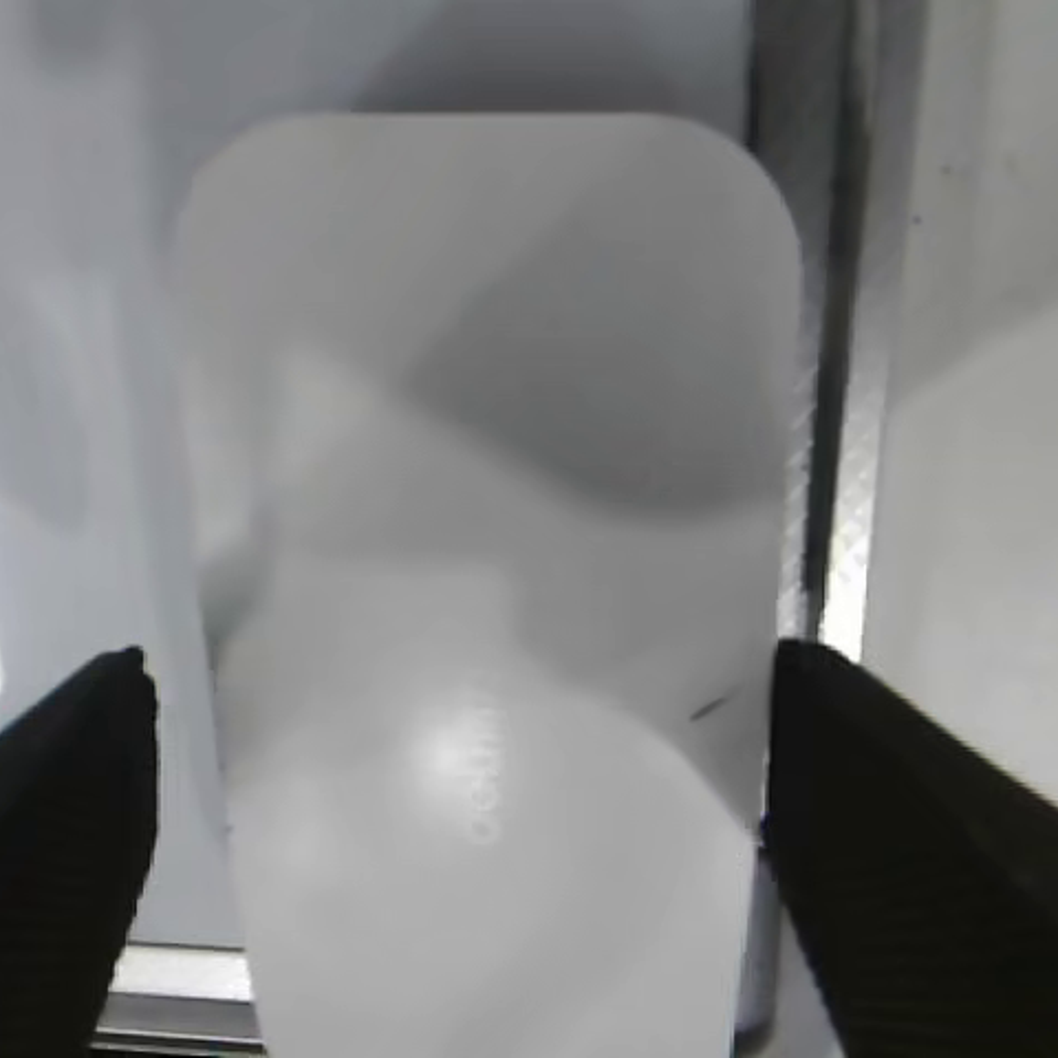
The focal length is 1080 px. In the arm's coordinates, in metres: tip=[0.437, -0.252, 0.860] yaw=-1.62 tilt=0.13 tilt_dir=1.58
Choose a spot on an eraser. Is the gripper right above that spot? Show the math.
Eraser: at (497, 598)
Where the gripper would land: (456, 709)
Gap right in the picture ~ 0.004 m
Gap up in the picture ~ 0.013 m
Picture right, in the arm's axes = (cos(yaw), sin(yaw)) = (cos(-1.62), sin(-1.62)) = (-0.049, -0.999)
Picture up, in the arm's axes = (-sin(yaw), cos(yaw)) = (0.999, -0.049)
Move = gap right * picture right + gap up * picture up = 0.004 * (-0.049, -0.999) + 0.013 * (0.999, -0.049) = (0.013, -0.005) m
Goal = tip + move = (0.437, -0.252) + (0.013, -0.005) = (0.450, -0.257) m
Distance to move = sqrt(0.013**2 + (-0.005)**2) = 0.014 m
Lined up (within 0.02 m)? 0.014 < 0.02, so yes
